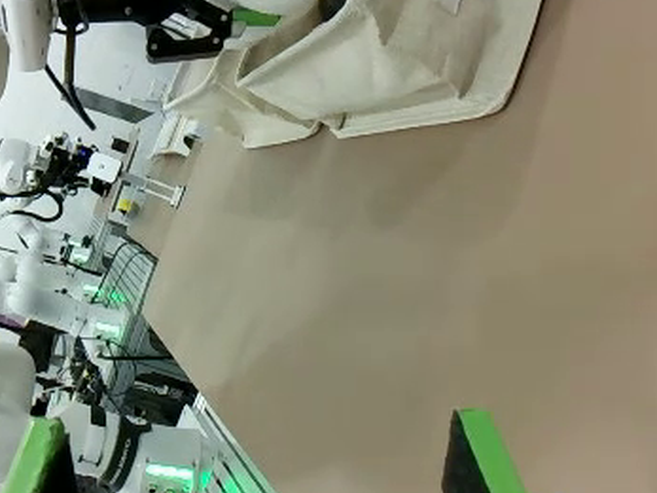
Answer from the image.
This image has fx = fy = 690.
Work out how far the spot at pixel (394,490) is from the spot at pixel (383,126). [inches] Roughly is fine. 12
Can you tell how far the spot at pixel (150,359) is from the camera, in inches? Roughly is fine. 84
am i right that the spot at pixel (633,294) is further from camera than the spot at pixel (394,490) Nope.
